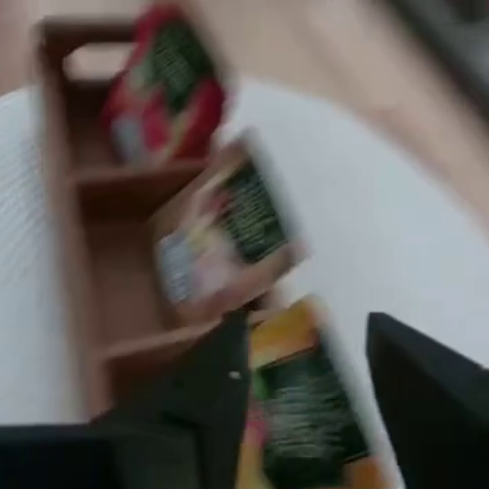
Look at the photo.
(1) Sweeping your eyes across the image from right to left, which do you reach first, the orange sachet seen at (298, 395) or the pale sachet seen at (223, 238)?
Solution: the orange sachet
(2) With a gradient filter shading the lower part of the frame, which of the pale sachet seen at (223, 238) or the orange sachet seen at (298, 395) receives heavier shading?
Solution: the orange sachet
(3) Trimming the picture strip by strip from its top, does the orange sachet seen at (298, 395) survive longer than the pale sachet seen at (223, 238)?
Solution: yes
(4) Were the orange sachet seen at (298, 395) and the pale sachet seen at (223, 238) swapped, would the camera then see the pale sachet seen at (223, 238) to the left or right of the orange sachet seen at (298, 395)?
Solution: right
